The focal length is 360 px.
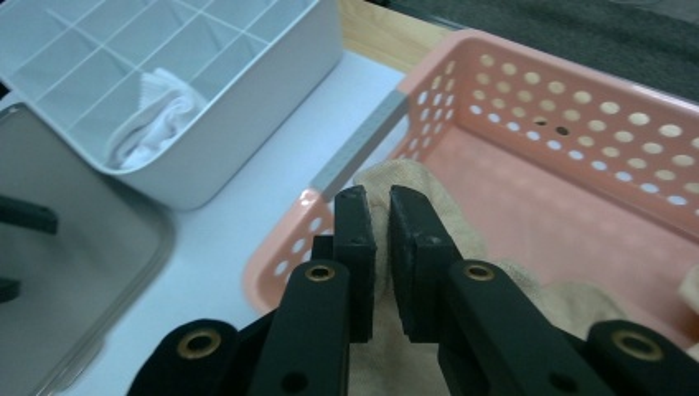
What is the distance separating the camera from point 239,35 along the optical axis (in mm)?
306

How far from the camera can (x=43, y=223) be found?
26.5cm

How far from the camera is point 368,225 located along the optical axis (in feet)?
0.295

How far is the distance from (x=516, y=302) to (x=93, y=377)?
311 millimetres

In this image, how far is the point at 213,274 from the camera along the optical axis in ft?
0.905

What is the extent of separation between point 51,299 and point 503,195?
36.6cm

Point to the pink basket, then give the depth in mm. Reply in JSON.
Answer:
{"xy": [579, 124], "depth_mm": 220}

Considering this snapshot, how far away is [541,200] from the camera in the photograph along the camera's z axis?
0.252 metres

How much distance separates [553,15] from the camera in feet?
3.854

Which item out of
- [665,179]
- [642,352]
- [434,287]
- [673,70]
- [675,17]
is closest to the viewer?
[642,352]

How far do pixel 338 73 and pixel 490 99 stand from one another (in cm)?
15.0

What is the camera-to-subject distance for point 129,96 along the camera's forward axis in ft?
1.044

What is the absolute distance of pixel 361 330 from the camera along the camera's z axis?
8.1 centimetres

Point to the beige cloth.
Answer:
(412, 185)

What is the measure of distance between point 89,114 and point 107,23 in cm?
14.1

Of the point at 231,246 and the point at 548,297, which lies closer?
the point at 548,297

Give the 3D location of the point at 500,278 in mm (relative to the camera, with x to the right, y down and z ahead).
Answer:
(30, 16, 71)

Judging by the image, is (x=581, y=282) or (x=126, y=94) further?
(x=126, y=94)

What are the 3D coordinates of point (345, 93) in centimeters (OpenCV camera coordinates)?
(-0.2, -9.7, 33.1)
